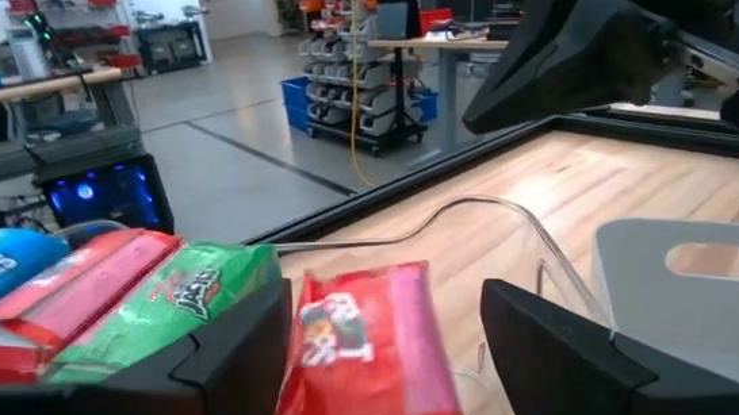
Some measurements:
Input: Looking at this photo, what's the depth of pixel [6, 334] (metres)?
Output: 0.122
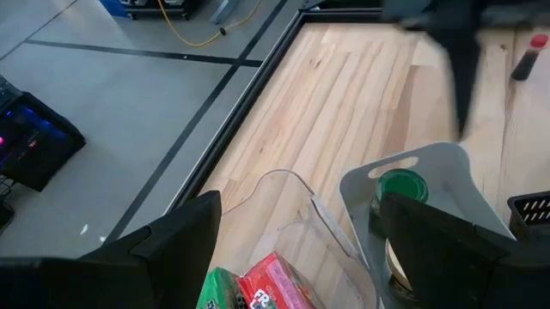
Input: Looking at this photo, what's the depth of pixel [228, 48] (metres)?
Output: 2.259
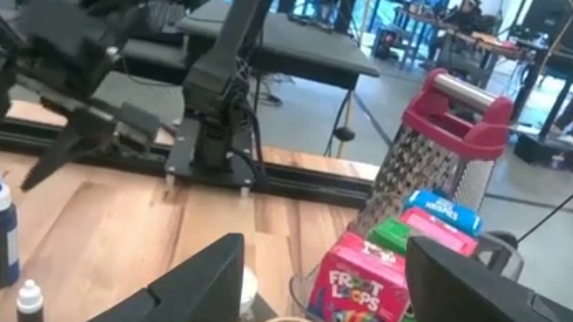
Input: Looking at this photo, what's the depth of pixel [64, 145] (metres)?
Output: 0.354
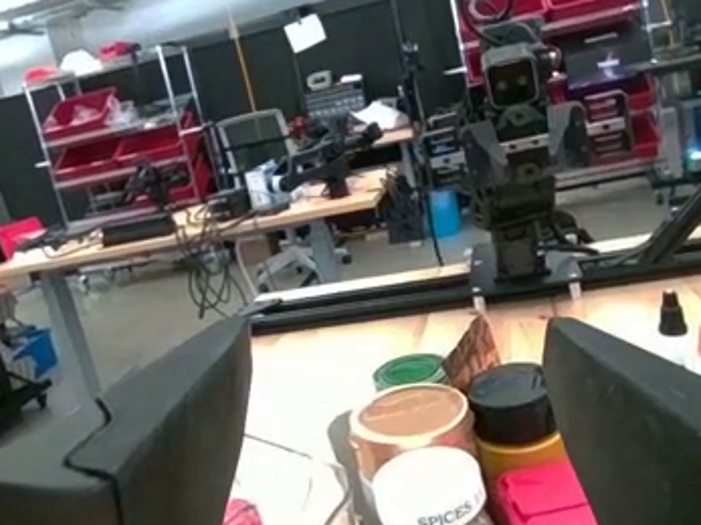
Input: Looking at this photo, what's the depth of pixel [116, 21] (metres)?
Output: 4.604
